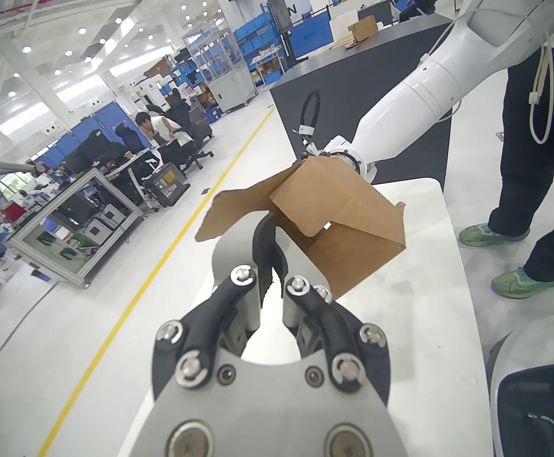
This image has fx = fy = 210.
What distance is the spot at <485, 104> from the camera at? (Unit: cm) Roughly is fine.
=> 162 cm
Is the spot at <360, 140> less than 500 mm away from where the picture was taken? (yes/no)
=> yes
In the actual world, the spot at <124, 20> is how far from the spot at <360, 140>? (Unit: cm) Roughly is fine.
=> 788 cm
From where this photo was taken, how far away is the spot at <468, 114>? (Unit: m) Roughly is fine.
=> 1.63 m
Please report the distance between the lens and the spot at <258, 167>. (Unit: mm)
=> 2547 mm
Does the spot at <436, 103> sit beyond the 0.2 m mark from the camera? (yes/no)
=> yes
